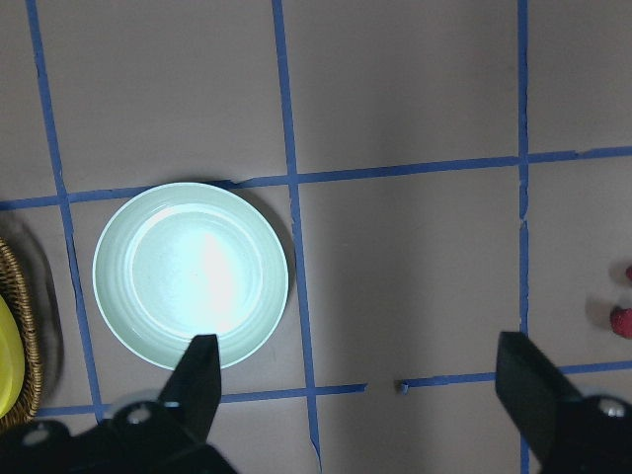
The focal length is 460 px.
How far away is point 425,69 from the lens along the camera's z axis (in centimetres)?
45.9

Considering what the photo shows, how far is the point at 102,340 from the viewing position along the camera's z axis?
49.9 centimetres

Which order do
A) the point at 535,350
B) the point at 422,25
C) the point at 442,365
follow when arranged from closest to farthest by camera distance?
1. the point at 535,350
2. the point at 422,25
3. the point at 442,365

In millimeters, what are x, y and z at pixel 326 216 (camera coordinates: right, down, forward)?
(2, -19, 481)

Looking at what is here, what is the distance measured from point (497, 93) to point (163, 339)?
16.88 inches

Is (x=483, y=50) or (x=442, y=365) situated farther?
(x=442, y=365)

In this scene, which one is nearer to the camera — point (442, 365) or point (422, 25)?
point (422, 25)

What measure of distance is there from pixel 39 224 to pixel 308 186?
28.3cm

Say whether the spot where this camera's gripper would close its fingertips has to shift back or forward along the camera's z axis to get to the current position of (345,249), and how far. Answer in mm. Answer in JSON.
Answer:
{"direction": "forward", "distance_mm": 328}

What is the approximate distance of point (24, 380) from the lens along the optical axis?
0.486m

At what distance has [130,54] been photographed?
17.82 inches

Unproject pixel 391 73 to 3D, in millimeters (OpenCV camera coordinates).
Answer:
(67, -161, 460)

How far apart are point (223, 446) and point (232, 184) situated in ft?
0.976

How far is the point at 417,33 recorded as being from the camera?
17.87 inches

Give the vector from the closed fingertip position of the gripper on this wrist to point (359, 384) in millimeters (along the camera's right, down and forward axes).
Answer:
(28, 127, 353)

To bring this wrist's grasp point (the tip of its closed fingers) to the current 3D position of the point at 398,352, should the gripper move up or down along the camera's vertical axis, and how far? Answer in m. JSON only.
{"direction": "down", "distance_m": 0.090}

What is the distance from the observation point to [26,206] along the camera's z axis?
18.70 inches

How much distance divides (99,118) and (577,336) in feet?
1.829

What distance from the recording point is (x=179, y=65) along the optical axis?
0.455 metres

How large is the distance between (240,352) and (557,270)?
0.350 metres

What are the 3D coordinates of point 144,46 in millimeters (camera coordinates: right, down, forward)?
(-176, -185, 452)

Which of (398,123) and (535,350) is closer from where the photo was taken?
(535,350)

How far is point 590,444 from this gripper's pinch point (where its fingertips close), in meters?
0.083

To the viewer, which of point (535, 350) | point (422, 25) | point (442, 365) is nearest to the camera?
point (535, 350)

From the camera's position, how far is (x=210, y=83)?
45.8cm

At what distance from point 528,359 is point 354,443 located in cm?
44.9

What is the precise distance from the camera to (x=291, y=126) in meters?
0.466
